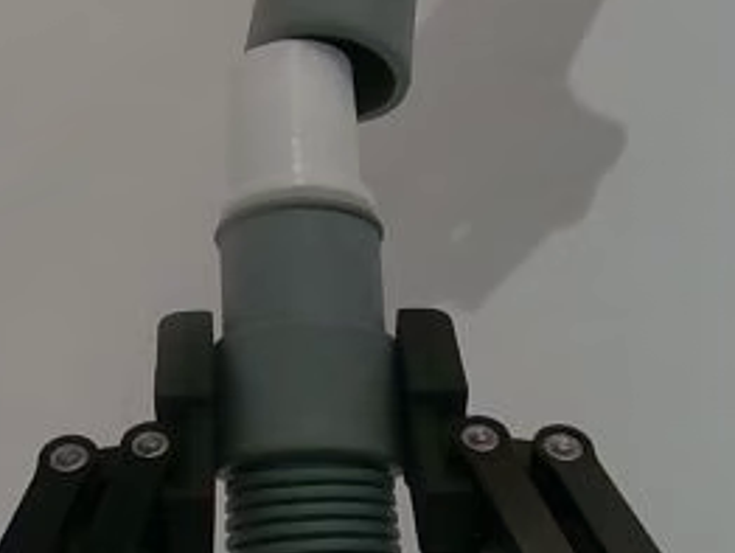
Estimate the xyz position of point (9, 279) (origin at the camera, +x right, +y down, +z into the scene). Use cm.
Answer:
(-11.0, 0.1, 33.1)

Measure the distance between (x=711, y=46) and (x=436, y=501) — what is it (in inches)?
9.14

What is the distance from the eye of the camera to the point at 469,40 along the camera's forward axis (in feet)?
1.156

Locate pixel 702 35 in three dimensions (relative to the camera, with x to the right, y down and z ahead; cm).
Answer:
(9.8, -7.1, 33.2)

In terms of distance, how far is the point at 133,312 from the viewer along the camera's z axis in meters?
0.314

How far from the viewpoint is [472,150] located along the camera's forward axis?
324 millimetres

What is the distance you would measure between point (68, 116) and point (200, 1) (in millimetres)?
67

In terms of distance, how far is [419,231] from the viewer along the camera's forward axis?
31.0cm

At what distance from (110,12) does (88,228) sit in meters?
0.107

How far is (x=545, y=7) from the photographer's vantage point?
353 mm

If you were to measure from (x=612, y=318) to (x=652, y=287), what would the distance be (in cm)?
1.3

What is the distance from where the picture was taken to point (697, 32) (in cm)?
33.3

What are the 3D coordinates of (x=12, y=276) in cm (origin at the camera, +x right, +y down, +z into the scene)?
(-10.9, 0.0, 33.2)

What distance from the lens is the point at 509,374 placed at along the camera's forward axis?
0.277 m

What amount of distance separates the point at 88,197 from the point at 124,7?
0.316ft

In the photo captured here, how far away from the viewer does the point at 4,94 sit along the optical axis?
386 millimetres

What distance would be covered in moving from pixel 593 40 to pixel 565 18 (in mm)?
14

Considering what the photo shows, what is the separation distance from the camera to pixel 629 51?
33.5 cm
